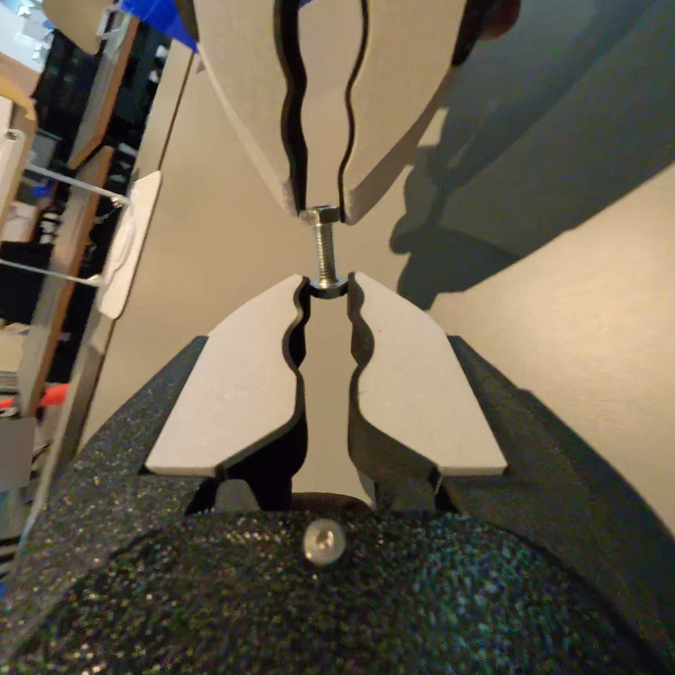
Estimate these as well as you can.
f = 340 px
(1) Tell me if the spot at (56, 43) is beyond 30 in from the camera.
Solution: Yes
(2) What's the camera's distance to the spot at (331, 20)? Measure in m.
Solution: Around 0.249 m.
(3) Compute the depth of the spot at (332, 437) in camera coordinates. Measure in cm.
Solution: 18.1 cm or so.
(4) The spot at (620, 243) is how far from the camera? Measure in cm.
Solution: Estimated at 11.2 cm.
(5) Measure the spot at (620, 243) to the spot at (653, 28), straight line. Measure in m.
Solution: They're about 0.078 m apart.
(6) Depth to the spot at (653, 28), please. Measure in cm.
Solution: I'd say 11.3 cm.
